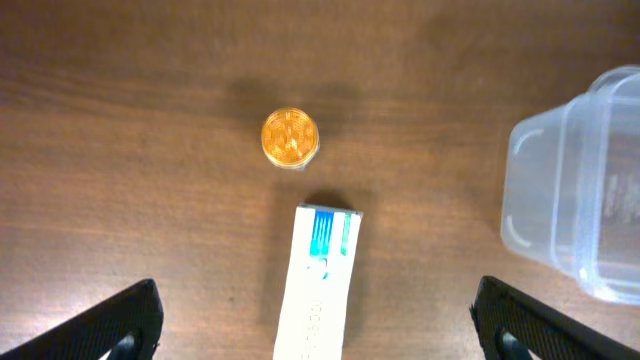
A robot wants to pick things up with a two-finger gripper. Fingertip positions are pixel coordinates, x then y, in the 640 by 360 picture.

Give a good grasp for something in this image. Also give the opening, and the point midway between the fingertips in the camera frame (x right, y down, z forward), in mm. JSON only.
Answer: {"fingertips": [[255, 159], [328, 128]], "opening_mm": 62, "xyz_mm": [-23, -29, 253]}

